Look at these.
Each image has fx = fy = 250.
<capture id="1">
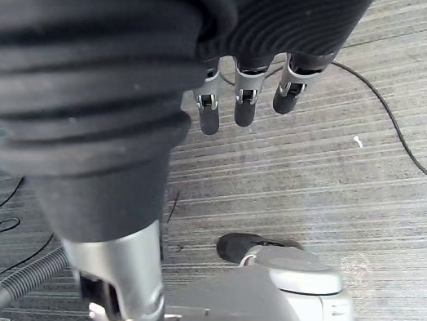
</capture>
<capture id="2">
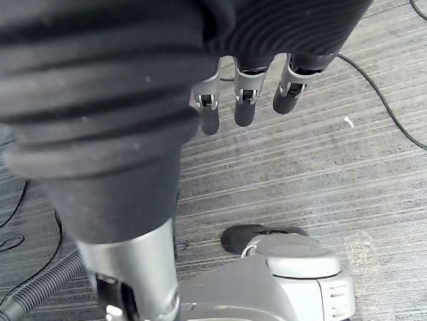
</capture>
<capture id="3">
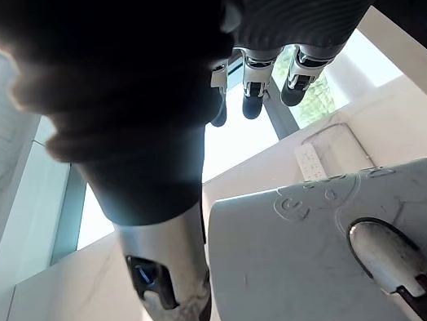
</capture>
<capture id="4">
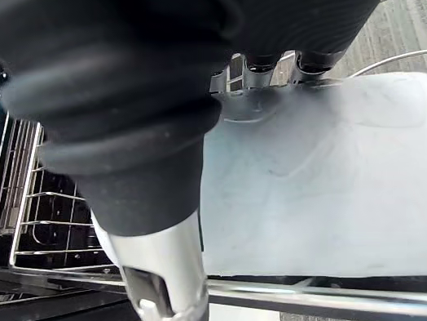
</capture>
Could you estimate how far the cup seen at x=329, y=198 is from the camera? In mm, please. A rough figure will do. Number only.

92

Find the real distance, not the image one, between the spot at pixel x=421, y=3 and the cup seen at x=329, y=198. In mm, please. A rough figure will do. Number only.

864

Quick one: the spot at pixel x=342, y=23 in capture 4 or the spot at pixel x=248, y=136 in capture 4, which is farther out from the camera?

spot at pixel x=248, y=136 in capture 4

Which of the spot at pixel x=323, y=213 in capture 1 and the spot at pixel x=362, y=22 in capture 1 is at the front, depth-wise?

spot at pixel x=323, y=213 in capture 1

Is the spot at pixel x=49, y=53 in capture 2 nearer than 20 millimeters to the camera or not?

nope

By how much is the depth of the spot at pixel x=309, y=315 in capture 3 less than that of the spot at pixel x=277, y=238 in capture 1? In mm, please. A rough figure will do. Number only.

516

